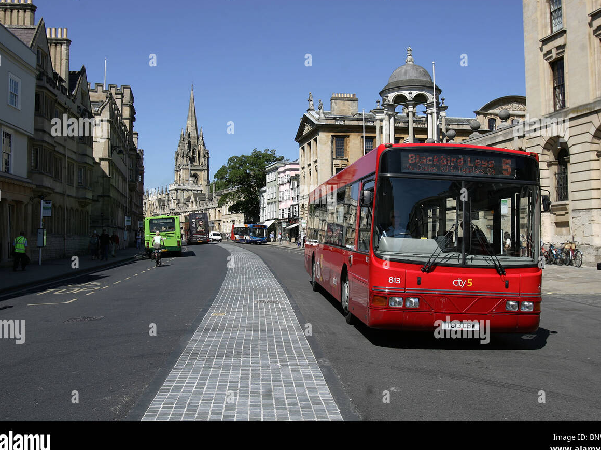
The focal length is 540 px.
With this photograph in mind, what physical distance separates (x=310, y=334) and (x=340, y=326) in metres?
1.26

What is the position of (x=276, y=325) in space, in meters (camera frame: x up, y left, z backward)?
(-1.80, 0.43, -9.72)

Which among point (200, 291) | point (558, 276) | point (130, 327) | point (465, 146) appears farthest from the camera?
point (558, 276)

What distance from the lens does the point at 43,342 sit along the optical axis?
8648mm

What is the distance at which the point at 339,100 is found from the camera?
7002 centimetres

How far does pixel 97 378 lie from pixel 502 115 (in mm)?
31628

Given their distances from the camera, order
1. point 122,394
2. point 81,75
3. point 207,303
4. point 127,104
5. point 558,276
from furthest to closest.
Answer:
point 127,104 → point 81,75 → point 558,276 → point 207,303 → point 122,394

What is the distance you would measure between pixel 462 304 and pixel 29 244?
2854 centimetres

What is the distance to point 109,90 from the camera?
59539 millimetres

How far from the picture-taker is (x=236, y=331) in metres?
9.21

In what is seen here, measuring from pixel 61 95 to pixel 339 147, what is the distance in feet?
121

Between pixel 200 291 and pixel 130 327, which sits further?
pixel 200 291

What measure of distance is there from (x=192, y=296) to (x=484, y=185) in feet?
29.9

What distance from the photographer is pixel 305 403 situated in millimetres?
5154

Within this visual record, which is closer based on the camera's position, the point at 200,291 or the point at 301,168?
the point at 200,291

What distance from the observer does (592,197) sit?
22.4 m

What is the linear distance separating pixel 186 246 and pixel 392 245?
7063 cm

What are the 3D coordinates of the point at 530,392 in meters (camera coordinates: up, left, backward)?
(-1.80, -2.48, -5.82)

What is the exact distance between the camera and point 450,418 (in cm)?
491

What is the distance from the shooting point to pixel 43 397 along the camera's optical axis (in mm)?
5647

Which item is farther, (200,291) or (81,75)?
(81,75)
